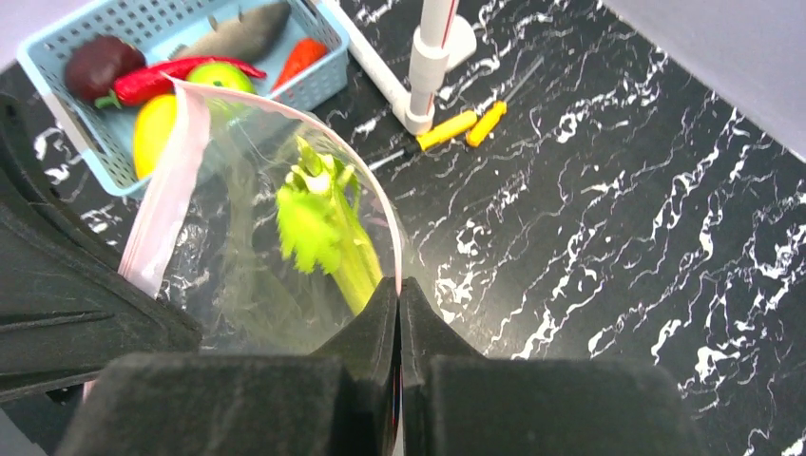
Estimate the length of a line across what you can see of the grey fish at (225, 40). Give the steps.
True size: about 14.0 cm
Edges: (173, 52), (283, 28)
Apparent size = sqrt((283 - 173)^2 + (52 - 28)^2) = 113 px
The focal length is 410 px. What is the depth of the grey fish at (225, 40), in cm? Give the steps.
Distance from the camera = focal length * true size / apparent size = 410 * 14.0 / 113 = 50.8 cm
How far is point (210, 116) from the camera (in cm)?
16.0
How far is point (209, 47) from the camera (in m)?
0.491
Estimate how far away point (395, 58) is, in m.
0.532
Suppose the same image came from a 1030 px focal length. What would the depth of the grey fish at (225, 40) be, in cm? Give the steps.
Distance from the camera = focal length * true size / apparent size = 1030 * 14.0 / 113 = 127.6 cm
